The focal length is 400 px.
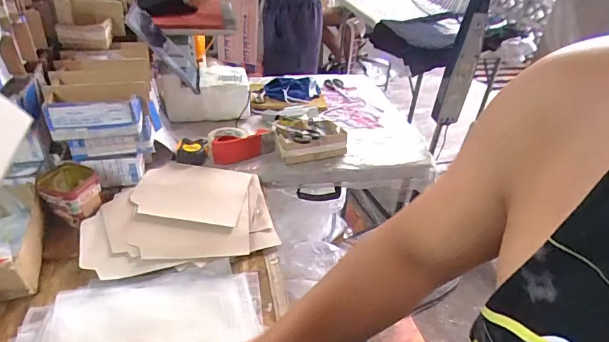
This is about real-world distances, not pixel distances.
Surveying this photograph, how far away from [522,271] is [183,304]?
1.959 feet

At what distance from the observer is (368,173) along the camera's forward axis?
1050 millimetres

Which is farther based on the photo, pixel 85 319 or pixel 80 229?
pixel 80 229

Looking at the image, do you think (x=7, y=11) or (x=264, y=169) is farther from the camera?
(x=264, y=169)

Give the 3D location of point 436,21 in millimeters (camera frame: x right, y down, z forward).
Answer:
(694, -790, 2086)

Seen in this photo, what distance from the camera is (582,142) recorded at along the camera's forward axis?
224 mm

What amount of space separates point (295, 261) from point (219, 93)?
59.5 centimetres

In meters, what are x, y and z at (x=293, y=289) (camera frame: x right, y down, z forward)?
(-0.038, 0.413, 1.379)

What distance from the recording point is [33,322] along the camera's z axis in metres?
0.647

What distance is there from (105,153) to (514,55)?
1.994 meters

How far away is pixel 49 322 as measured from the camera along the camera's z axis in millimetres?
646

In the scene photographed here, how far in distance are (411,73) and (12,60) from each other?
1716 millimetres

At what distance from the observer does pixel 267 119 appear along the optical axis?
1.183 meters

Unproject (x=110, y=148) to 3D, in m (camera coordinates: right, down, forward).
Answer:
(-0.409, -0.048, 0.836)

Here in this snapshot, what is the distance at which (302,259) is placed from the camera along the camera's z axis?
4.400ft

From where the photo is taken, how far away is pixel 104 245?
29.27 inches

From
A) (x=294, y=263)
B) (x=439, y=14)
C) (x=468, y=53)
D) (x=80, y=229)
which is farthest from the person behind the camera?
(x=439, y=14)

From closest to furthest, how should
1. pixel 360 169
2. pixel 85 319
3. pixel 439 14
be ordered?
pixel 85 319 → pixel 360 169 → pixel 439 14

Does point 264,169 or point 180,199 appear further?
point 264,169

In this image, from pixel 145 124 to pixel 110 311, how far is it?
1.225 feet

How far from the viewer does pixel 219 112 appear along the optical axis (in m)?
1.253

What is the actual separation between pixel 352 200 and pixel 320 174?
0.938 metres

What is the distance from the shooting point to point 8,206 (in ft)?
2.576
